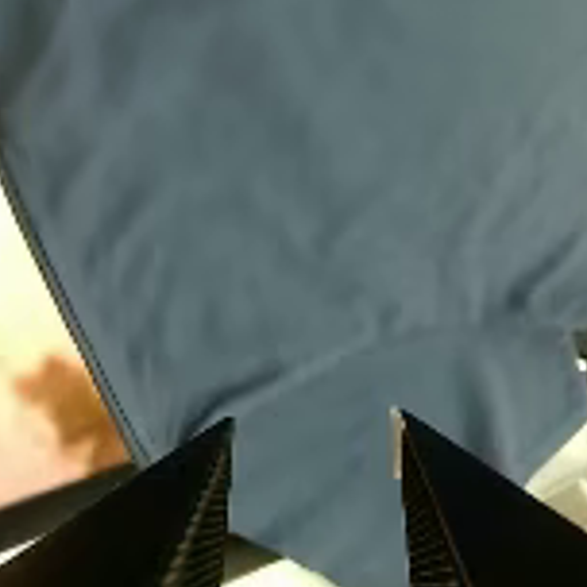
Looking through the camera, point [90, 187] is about 311mm away.
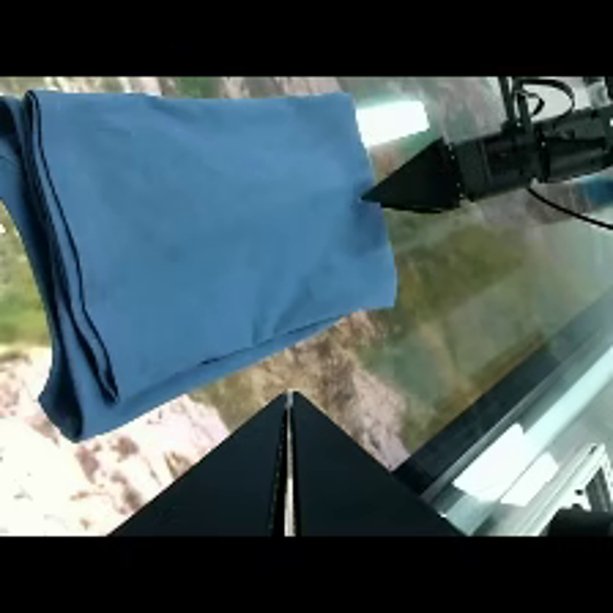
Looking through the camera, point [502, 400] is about 777mm away.
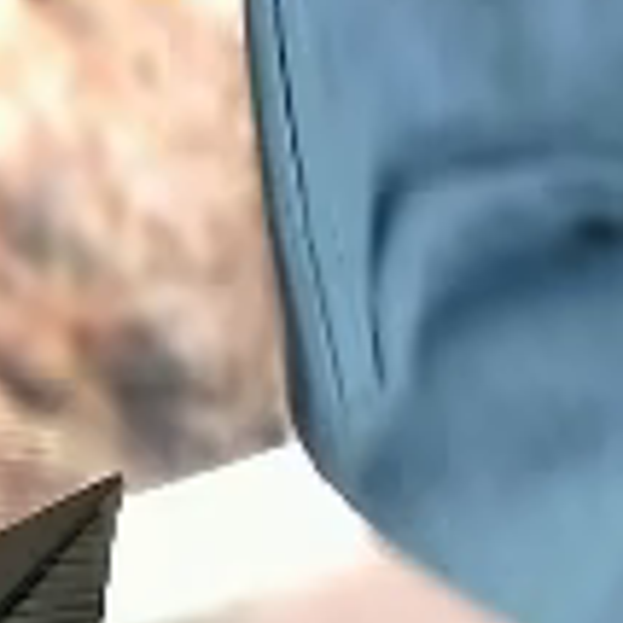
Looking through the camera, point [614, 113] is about 225mm away.
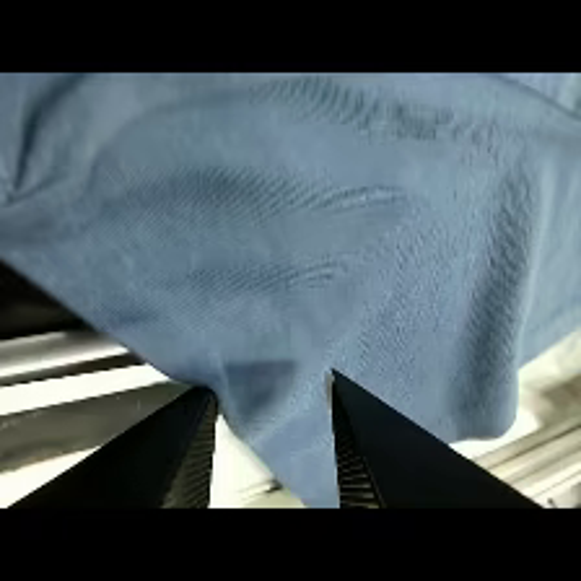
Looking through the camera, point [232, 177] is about 142mm away.
